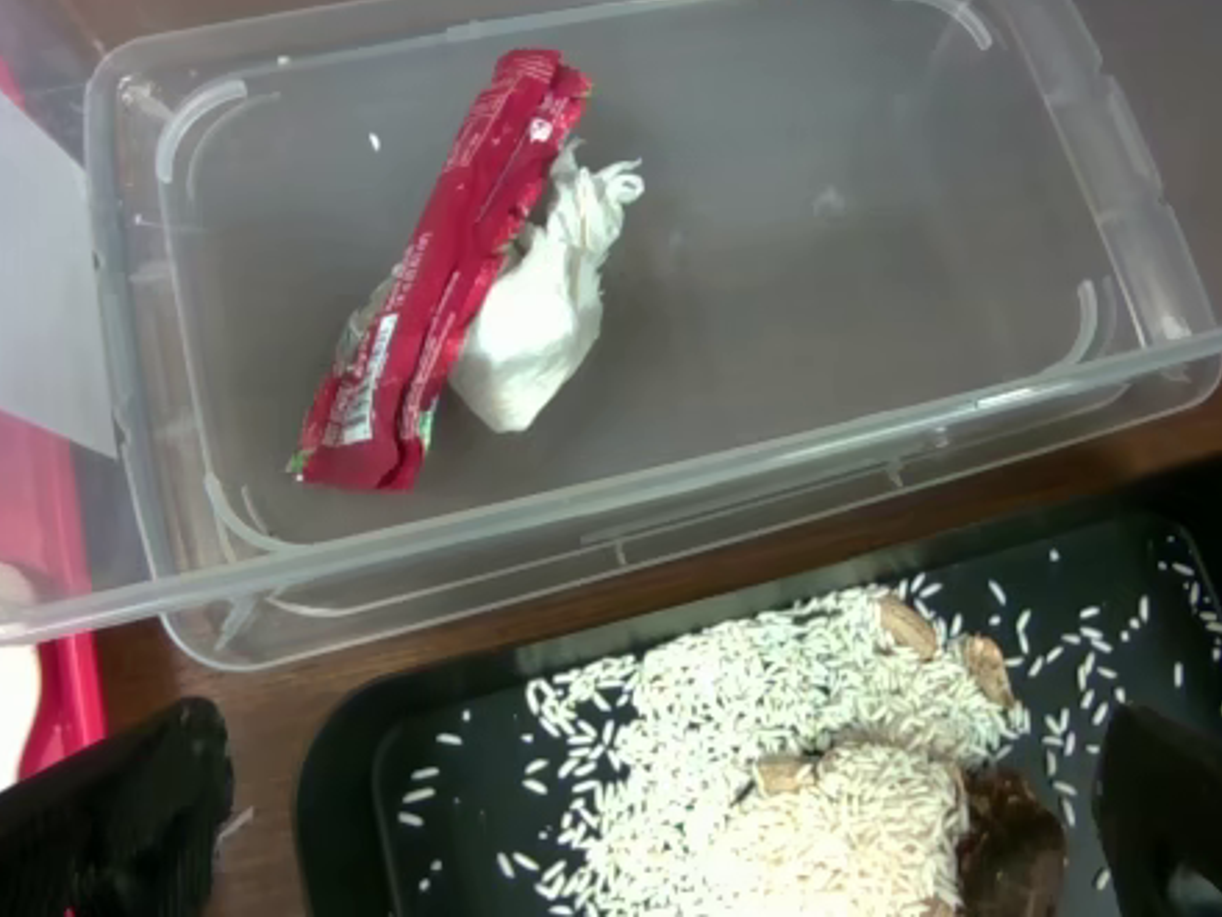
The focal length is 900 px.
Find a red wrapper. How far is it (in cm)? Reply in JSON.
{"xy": [365, 440], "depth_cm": 21.0}
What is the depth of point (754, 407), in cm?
26.8
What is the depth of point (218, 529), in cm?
23.6
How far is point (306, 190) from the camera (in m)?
0.268
